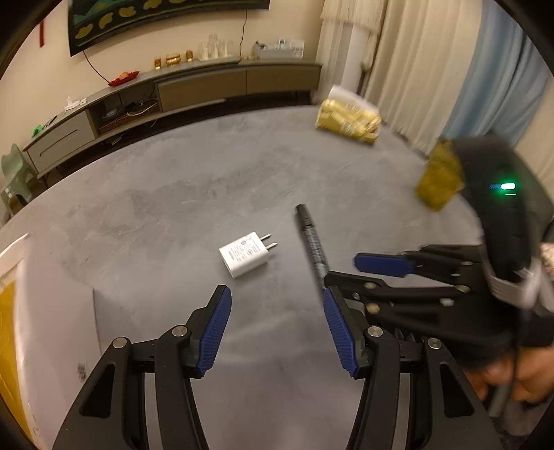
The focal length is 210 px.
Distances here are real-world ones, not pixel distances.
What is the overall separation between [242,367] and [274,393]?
0.039 m

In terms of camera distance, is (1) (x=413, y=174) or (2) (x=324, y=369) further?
(1) (x=413, y=174)

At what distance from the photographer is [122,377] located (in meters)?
0.044

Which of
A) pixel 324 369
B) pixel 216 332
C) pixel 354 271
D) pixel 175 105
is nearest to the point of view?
pixel 216 332

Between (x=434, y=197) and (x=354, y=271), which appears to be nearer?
(x=354, y=271)

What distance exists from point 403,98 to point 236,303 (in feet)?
6.028

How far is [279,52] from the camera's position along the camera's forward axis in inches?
47.23

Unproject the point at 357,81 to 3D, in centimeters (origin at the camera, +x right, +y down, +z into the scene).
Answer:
(68.2, -129.3, 136.2)

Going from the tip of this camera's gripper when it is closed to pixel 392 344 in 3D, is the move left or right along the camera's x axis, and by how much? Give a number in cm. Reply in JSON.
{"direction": "right", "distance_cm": 4.4}

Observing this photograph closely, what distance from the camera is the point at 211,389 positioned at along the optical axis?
14.9 centimetres

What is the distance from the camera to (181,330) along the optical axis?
0.074 metres

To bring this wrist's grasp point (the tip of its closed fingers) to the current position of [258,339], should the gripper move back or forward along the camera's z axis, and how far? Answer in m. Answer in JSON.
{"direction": "forward", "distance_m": 0.051}

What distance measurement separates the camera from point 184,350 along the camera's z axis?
0.068m

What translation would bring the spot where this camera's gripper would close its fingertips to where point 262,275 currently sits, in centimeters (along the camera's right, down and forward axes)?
(-1.5, 0.8, 8.9)

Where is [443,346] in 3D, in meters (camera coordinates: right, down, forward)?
(0.067, 0.045, 0.057)

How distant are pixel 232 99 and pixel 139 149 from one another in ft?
4.423

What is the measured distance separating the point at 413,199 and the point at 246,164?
291mm

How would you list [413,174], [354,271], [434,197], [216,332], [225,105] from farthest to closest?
[225,105], [413,174], [434,197], [354,271], [216,332]

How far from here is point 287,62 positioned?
3.732 feet

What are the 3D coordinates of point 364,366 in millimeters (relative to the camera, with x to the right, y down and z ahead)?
(31, 47, 61)

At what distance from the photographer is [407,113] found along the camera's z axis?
49.32 inches

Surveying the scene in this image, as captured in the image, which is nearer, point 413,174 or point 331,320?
point 331,320

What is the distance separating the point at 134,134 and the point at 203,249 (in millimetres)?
1573

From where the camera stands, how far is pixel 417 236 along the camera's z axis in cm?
26.7

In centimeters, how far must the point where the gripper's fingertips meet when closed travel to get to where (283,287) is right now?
8.6

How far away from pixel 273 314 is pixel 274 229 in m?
0.102

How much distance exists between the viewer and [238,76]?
1.085 metres
